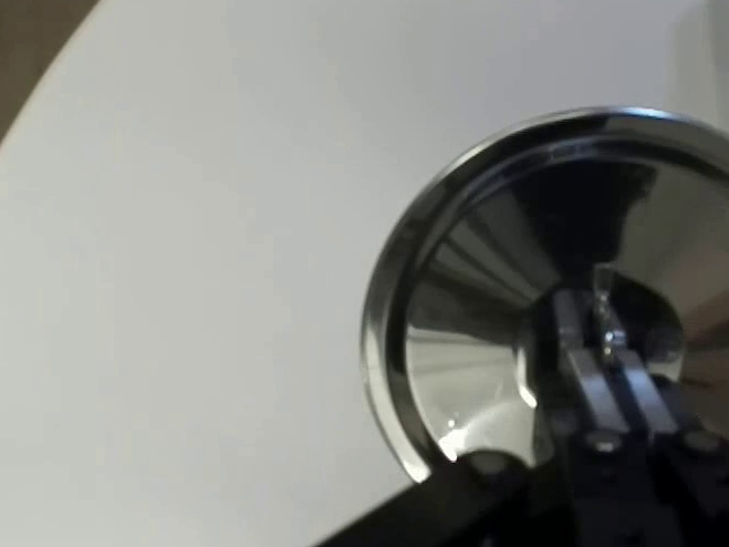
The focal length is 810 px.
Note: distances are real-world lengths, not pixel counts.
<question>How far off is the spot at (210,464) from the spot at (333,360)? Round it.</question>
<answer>7 cm</answer>
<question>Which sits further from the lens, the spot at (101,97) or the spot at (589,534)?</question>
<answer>the spot at (101,97)</answer>
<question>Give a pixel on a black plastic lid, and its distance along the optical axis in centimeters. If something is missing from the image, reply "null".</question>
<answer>null</answer>
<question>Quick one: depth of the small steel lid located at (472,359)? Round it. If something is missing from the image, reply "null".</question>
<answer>18 cm</answer>
